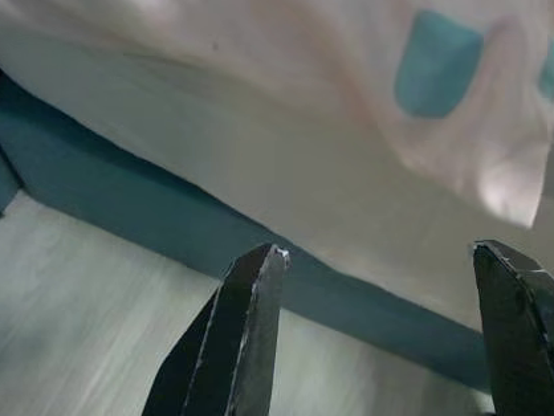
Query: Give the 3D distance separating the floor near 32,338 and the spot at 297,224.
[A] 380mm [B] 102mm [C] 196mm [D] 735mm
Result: A
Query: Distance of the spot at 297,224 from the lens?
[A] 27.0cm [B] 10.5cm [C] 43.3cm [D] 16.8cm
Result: C
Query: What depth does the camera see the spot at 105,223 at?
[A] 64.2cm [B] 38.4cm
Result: A
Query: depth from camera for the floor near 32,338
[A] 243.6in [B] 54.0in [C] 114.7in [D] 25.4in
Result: D
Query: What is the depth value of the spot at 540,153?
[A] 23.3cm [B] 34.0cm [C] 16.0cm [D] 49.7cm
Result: A
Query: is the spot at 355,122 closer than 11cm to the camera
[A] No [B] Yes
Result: A
